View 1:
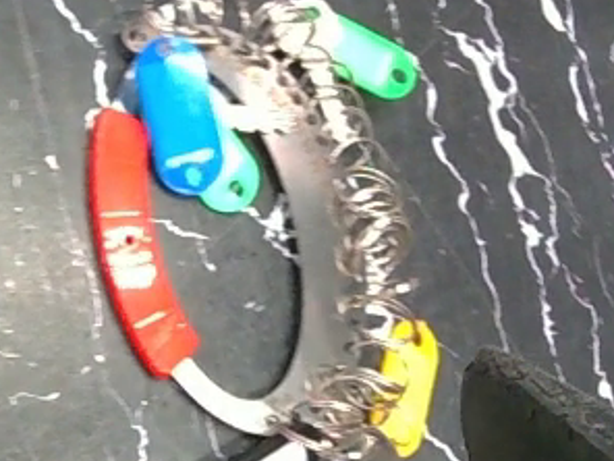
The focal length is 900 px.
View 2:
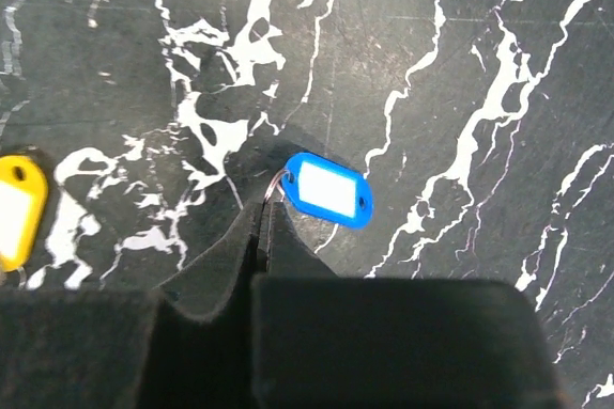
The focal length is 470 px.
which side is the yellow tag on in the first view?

Right

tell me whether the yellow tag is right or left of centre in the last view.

Left

